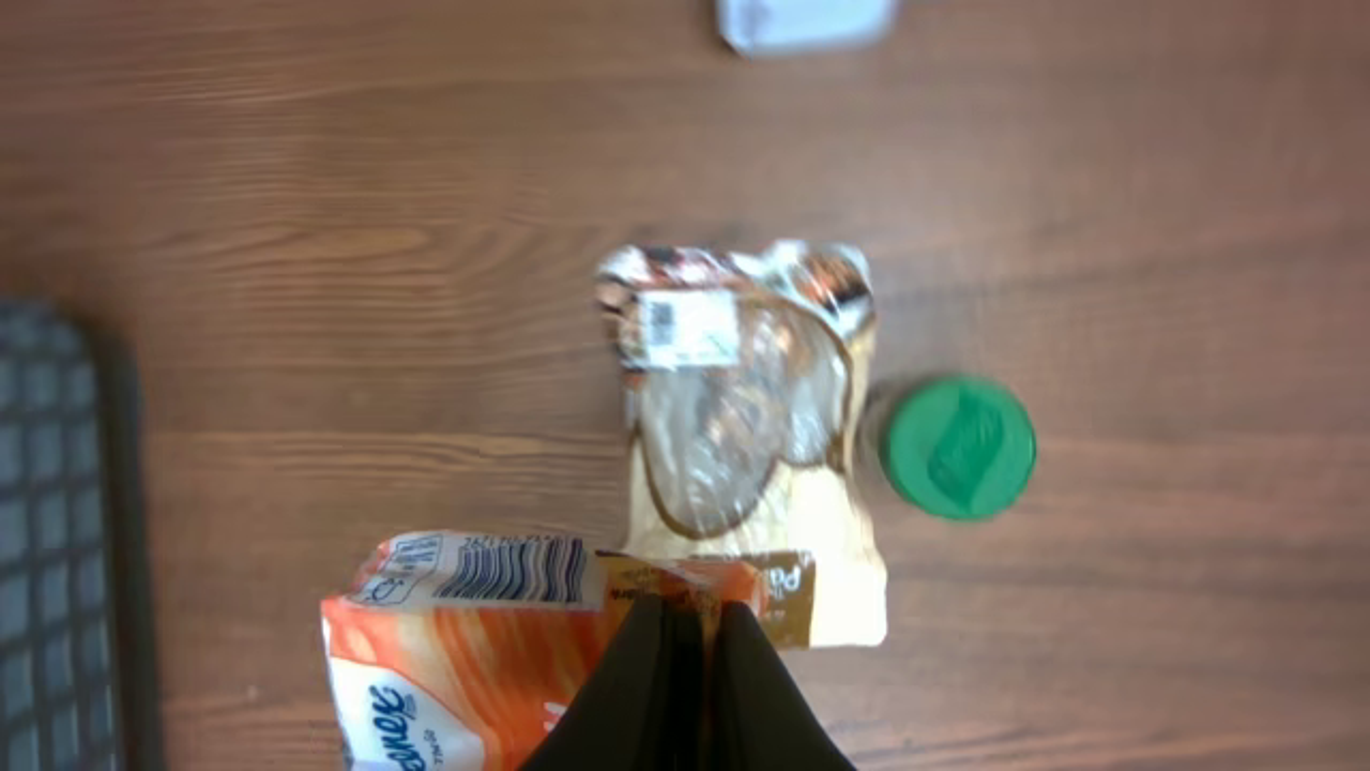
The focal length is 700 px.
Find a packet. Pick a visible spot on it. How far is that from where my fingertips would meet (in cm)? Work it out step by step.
Where the fingertips would meet: at (680, 634), depth ≈ 9.5 cm
Packet: at (739, 328), depth ≈ 39.8 cm
Forward = object depth − fingertip depth = 39.8 − 9.5 = 30.3 cm
Right of the fingertips ≈ 3.1 cm
Down from the fingertips ≈ -6.7 cm
Total distance = √(forward² + right² + down²) = √(30.3² + 3.1² + (-6.7)²) = 31.2 cm
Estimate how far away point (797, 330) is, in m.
0.401
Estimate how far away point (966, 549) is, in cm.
39.5
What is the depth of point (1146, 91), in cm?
39.1
